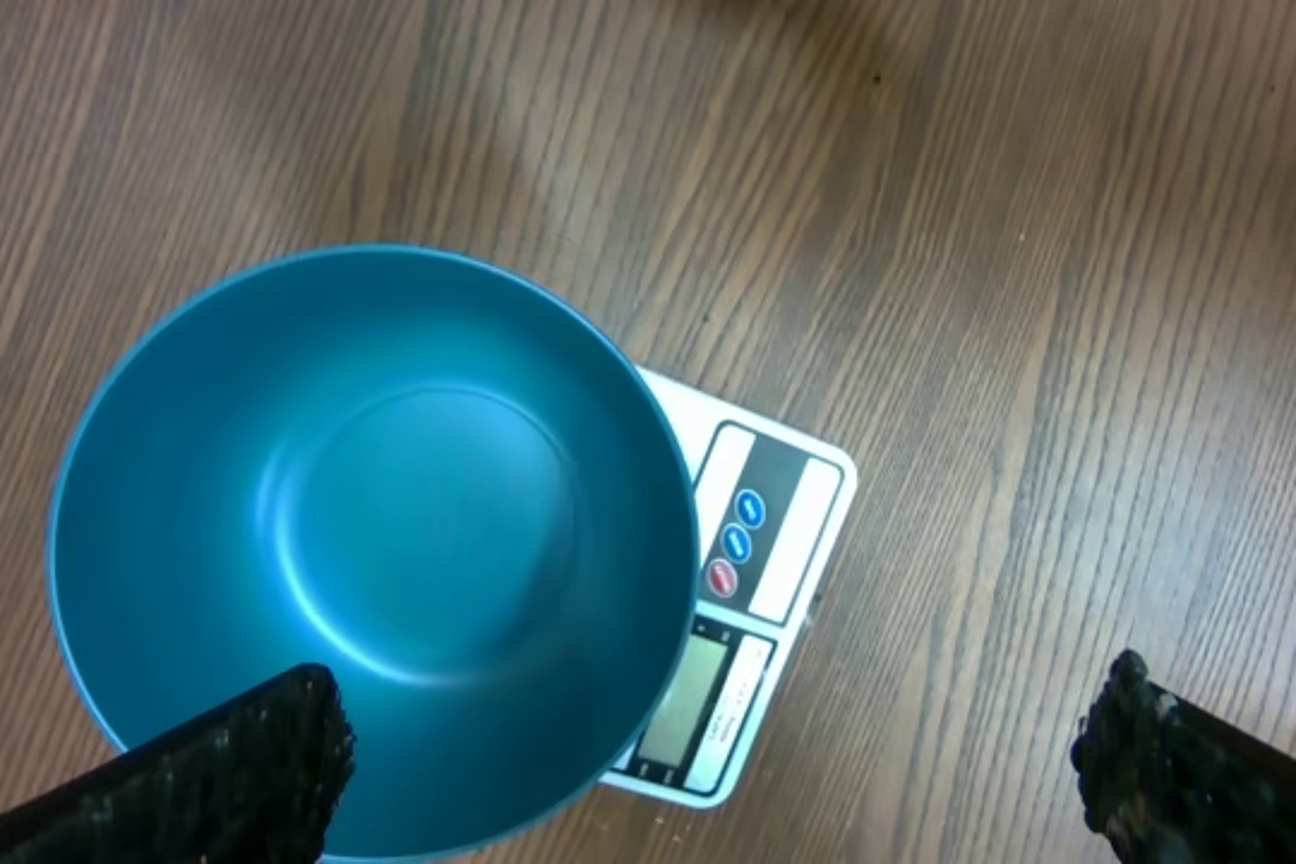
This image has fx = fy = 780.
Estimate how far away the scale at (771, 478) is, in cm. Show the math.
True size ≈ 15.6 cm
Opposite edges: (713, 804), (750, 414)
Size in pixels = sqrt((750 - 713)^2 + (804 - 414)^2) = 392 px
Depth = focal length * true size / size in pixels = 780 * 15.6 / 392 = 31.0 cm
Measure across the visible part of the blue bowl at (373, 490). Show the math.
True size ≈ 16.6 cm
Opposite edges: (97, 397), (664, 690)
Size in pixels = sqrt((664 - 97)^2 + (690 - 397)^2) = 638 px
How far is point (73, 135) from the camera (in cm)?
28.8
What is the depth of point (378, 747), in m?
0.245
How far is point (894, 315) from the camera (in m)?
0.325
